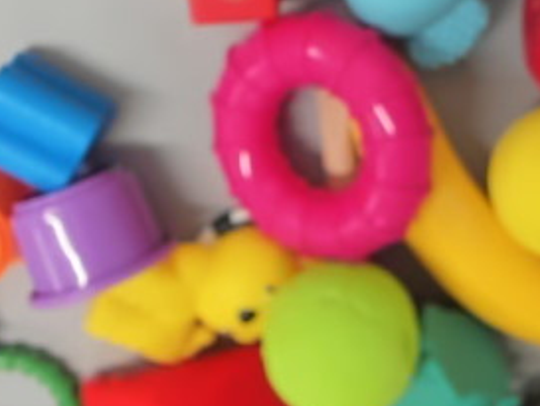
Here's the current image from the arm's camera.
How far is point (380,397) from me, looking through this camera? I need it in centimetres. Around 36.6 centimetres.
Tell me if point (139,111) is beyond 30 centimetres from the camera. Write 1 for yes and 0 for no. 1
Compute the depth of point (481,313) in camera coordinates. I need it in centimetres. Around 40.1 centimetres.
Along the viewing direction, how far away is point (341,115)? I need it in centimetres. Around 39.3 centimetres.
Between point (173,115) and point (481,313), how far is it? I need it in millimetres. Around 148 millimetres.
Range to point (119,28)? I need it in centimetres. Around 39.7 centimetres.
